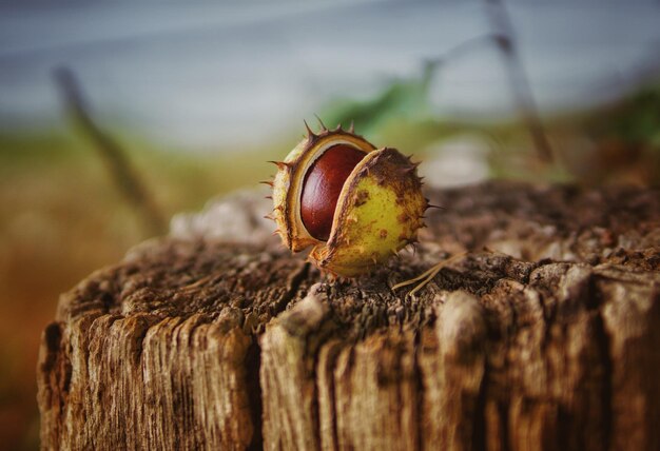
Can you estimate how wide the horse chestnut actually is? In millimetres, please. Digits only. 50
